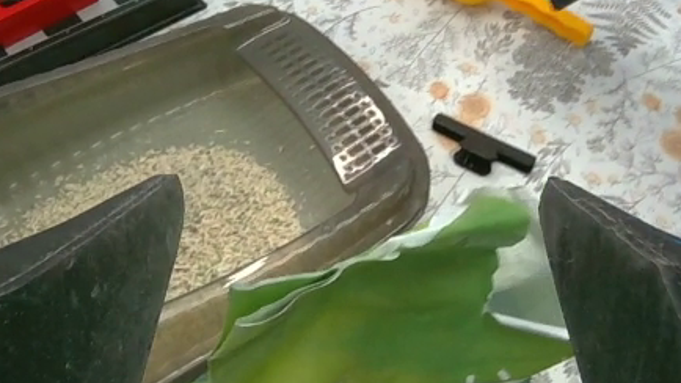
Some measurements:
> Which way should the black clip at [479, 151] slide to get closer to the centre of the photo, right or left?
left
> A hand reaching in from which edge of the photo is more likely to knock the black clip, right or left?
right
